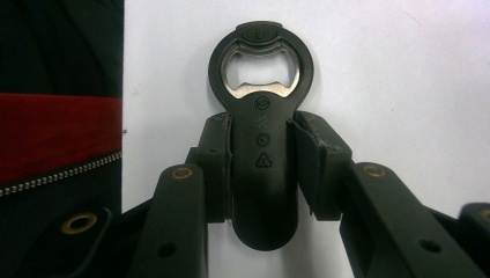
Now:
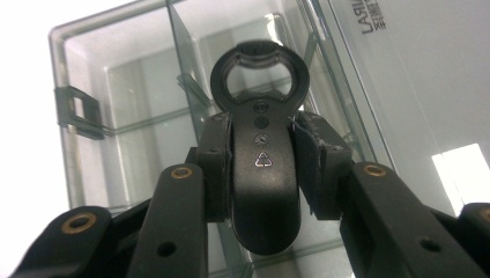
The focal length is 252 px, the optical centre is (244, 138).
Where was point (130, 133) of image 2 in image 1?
out of view
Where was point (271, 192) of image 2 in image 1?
moved
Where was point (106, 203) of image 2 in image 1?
out of view
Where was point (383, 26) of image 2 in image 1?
out of view
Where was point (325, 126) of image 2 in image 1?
on the gripper
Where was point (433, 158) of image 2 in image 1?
out of view
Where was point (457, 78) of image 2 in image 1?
out of view
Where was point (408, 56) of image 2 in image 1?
out of view
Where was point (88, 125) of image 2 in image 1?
out of view
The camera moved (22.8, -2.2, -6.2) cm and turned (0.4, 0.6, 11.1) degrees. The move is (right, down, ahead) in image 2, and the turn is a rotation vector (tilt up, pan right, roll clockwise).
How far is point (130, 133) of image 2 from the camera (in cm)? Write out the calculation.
Same point in image 1: out of view, so can't triangulate
Depth by eye ≈ 16.2 cm
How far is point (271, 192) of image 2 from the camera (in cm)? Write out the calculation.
Same point in image 1: it moved, so can't triangulate
Depth by eye ≈ 8.2 cm
